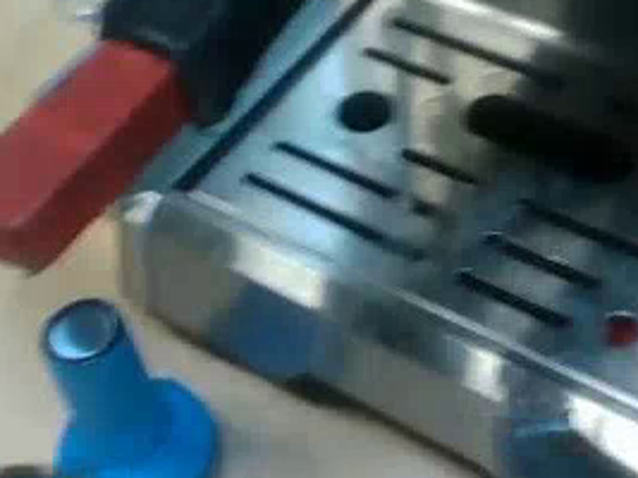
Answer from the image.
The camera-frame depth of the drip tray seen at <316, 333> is 423 mm.
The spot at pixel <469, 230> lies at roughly 421 mm from the camera.
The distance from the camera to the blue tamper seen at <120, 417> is 416 mm.
